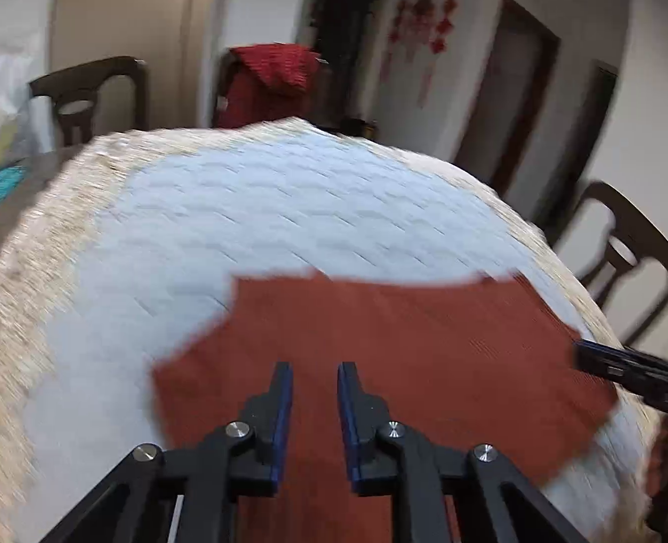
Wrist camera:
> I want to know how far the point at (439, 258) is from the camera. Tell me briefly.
Around 32.6 cm.
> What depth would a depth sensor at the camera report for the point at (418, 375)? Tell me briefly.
19.1 cm or so.
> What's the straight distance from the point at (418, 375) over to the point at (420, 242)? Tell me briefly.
Somewhere around 18.7 cm.
